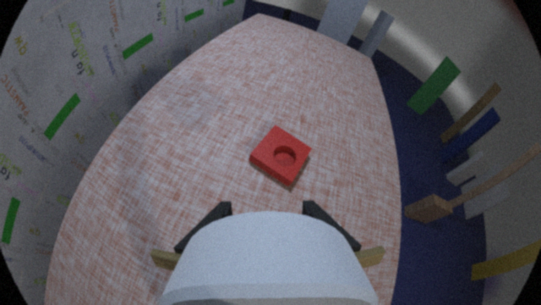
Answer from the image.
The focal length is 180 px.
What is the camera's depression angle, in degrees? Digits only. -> 57
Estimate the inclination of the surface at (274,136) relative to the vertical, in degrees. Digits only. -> 90
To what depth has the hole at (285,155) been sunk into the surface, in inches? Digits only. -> 0.7
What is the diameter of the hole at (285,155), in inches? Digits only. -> 1.9
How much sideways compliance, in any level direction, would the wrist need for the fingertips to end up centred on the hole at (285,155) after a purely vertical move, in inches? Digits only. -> 6.3
